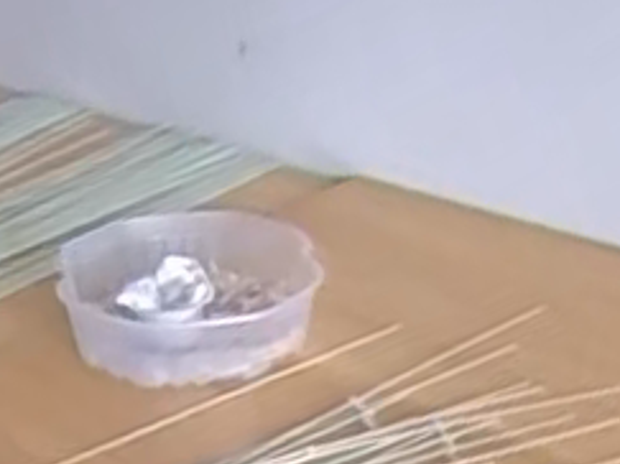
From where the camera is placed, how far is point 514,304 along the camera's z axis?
0.905m

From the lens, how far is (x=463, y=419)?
30.95 inches

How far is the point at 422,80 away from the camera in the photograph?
123.1 cm

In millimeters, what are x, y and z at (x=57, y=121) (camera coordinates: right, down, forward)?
(-213, -94, 1226)

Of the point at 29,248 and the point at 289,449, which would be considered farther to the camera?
the point at 29,248

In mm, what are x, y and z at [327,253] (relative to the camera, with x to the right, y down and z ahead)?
(11, 14, 935)

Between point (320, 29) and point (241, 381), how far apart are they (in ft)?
1.407

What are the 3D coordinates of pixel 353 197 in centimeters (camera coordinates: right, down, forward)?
(3.2, -2.5, 107.8)

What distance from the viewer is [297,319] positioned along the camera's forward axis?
0.845 meters

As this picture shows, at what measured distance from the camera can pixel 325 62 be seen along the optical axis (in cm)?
122.3

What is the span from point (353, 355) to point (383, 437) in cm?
9.4

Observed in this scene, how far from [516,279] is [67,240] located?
0.295 meters

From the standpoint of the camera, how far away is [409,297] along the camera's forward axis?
0.916 meters

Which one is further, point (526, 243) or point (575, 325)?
point (526, 243)

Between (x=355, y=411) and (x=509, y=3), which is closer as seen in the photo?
(x=355, y=411)

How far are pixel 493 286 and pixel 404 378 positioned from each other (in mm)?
117

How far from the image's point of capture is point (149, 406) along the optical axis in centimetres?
80.6

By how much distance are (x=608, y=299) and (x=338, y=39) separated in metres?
0.376

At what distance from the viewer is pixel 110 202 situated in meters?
1.090

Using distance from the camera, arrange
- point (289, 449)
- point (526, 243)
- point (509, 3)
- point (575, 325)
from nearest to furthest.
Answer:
1. point (289, 449)
2. point (575, 325)
3. point (526, 243)
4. point (509, 3)

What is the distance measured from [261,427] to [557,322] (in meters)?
0.215

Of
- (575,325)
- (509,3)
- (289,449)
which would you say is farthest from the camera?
(509,3)

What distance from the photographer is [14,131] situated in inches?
47.69
